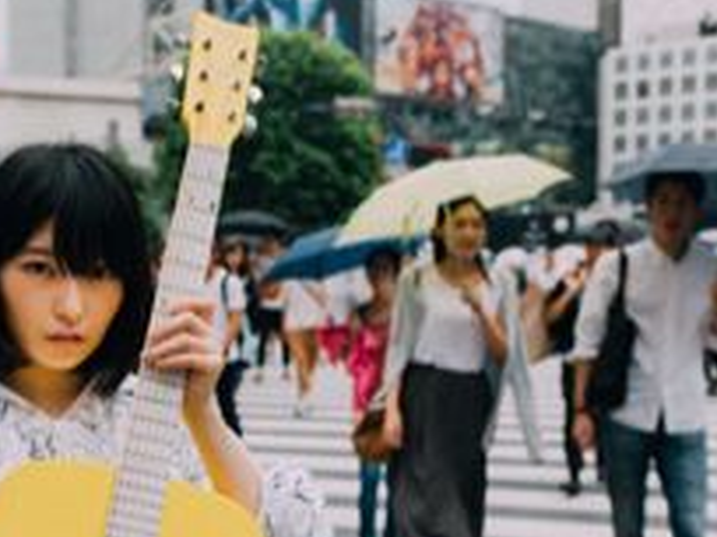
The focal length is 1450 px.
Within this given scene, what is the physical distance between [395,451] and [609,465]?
859 mm

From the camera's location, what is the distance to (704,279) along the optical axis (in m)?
5.91

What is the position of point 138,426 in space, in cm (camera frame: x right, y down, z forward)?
(-25, 18, 163)

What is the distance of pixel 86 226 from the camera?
5.72 ft

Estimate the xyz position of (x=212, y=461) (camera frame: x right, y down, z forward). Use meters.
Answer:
(-0.18, 0.24, 1.82)

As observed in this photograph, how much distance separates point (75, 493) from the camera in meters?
1.60

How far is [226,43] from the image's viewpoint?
1870 millimetres

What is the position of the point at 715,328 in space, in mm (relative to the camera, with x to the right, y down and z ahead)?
(1394, 246, 5924)

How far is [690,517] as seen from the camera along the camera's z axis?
5.66m

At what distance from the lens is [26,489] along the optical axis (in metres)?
1.59

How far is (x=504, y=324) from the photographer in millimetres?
6059

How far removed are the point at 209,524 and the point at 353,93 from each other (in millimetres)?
63836

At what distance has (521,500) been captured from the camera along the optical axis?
1046 cm

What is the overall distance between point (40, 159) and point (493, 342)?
169 inches

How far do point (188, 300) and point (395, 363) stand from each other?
443 cm

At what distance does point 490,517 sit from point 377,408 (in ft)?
12.4

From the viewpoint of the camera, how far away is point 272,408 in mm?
16142
